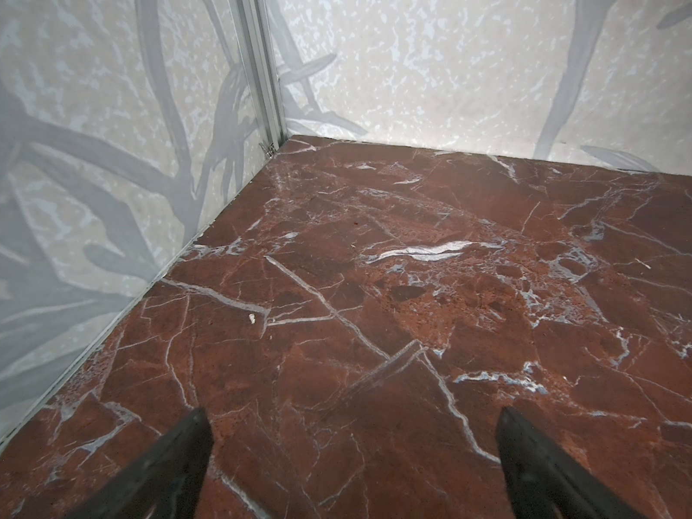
Which of the spot at pixel (583, 471) and the spot at pixel (461, 61) is at the front, depth-wise? -> The spot at pixel (583, 471) is nearer.
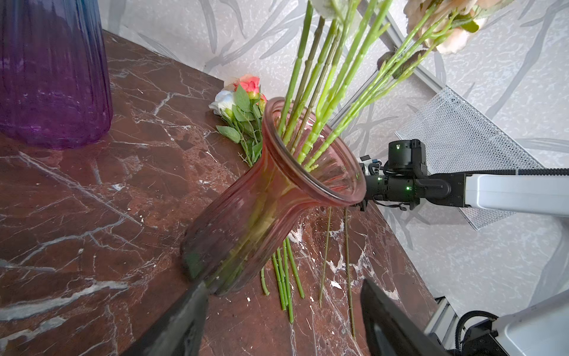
Which of the spot at pixel (383, 342) and the spot at pixel (405, 271) is at the front, depth-wise? -> The spot at pixel (383, 342) is nearer.
